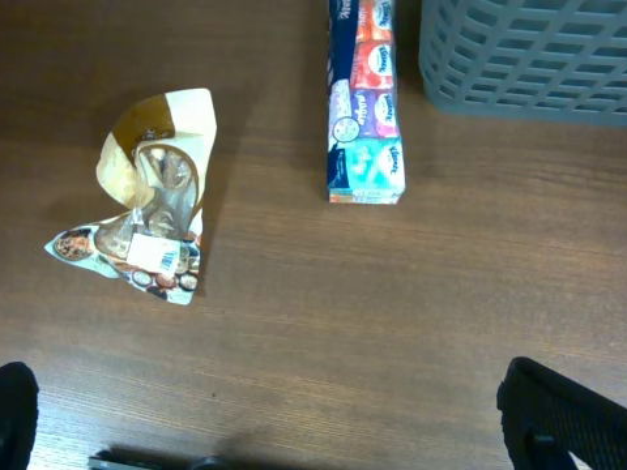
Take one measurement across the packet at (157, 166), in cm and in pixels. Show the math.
Actual size ≈ 20.0 cm
Endpoints: (116, 277), (187, 90)
Size in pixels = √((187 − 116)² + (277 − 90)²) = 200 px
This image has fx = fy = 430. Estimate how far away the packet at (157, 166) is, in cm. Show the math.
Distance = focal length × actual size ÷ size in pixels = 430 × 20.0 ÷ 200 = 43.0 cm
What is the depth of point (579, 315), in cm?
40.8
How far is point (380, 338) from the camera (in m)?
0.418
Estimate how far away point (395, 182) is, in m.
0.400
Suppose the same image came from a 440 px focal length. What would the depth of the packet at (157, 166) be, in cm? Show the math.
Distance = focal length × actual size ÷ size in pixels = 440 × 20.0 ÷ 200 = 44.0 cm
